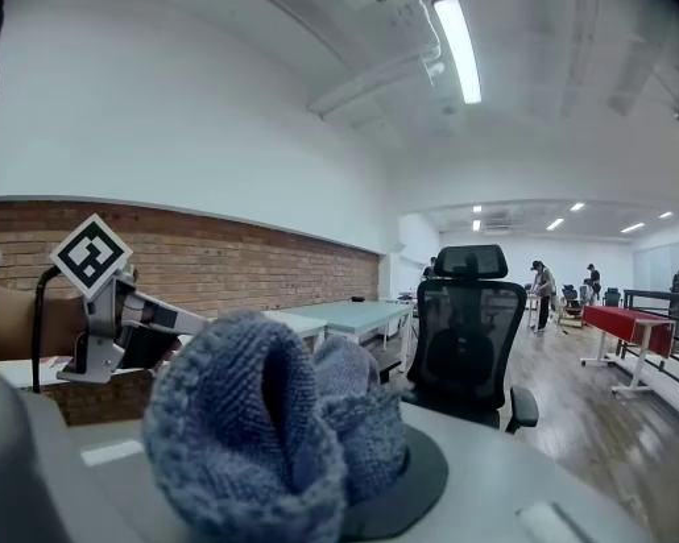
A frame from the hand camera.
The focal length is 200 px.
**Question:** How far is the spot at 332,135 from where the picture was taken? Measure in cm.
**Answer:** The spot at 332,135 sits about 211 centimetres away.

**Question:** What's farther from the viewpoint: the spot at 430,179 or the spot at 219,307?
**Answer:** Farther: the spot at 430,179

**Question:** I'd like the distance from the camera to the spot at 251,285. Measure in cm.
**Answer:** Somewhere near 145 centimetres.

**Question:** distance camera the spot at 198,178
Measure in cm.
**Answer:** Somewhere near 102 centimetres.

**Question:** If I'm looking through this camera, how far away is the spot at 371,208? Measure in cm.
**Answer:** The camera is 278 centimetres from the spot at 371,208.

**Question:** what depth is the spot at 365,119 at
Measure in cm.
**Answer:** Looks like 233 centimetres.

